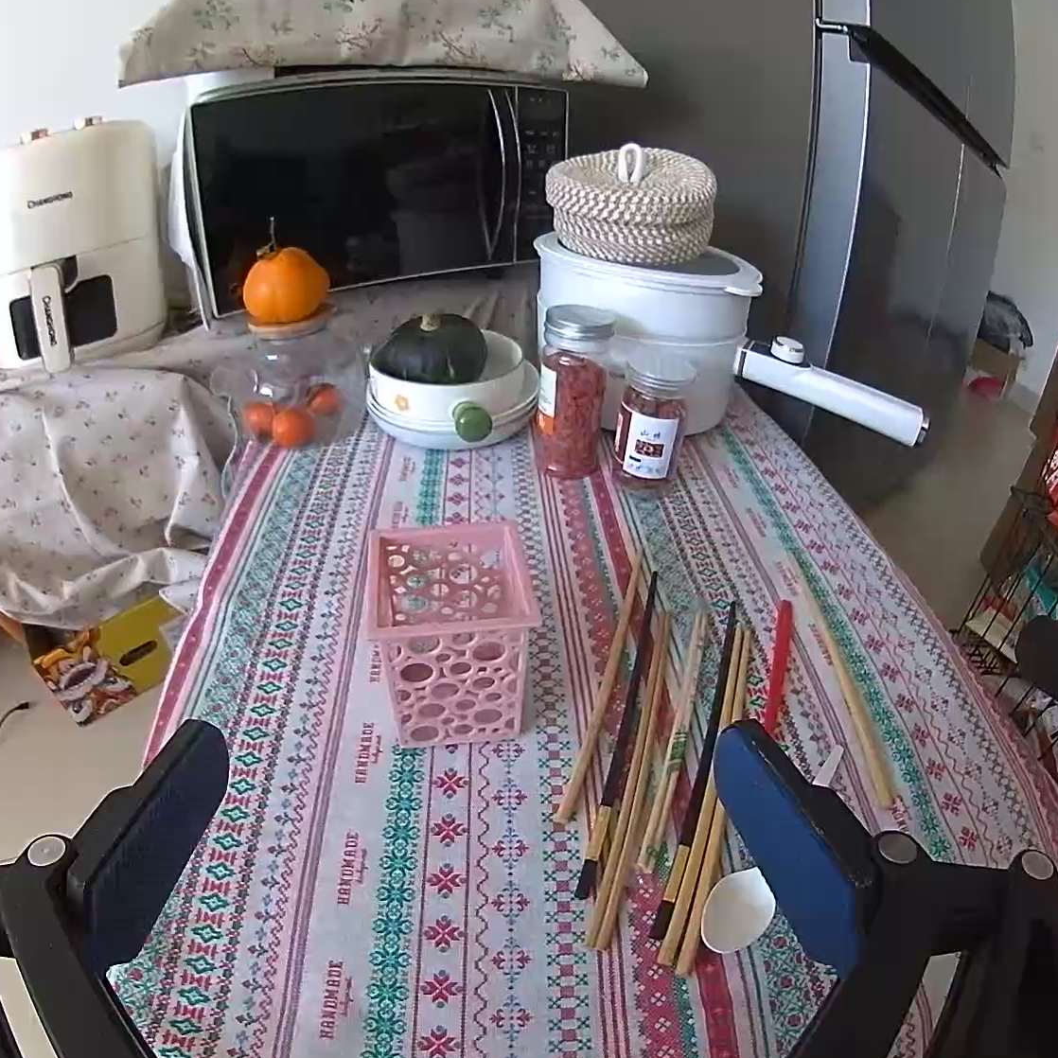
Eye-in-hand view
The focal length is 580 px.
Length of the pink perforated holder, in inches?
around 4.6 inches

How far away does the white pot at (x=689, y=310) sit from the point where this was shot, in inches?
around 18.1 inches

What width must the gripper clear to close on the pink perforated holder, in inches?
around 2.7 inches

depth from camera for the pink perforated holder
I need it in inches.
around 13.0 inches

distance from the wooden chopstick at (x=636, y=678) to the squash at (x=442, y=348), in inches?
around 13.4 inches

